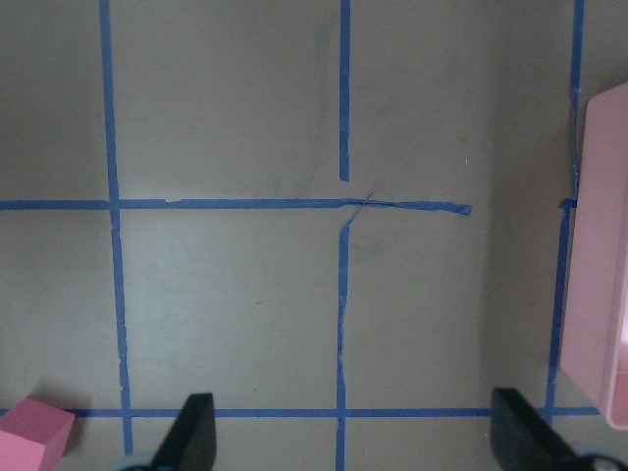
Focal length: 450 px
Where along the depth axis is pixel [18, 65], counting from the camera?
roughly 463 mm

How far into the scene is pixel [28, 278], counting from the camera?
roughly 497 mm

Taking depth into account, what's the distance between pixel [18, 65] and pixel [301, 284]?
roughly 372 mm

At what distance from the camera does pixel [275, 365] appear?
roughly 514 mm

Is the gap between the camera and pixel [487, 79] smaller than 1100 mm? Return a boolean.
true

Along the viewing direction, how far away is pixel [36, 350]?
roughly 510 mm

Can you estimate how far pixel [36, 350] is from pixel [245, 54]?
roughly 402 mm

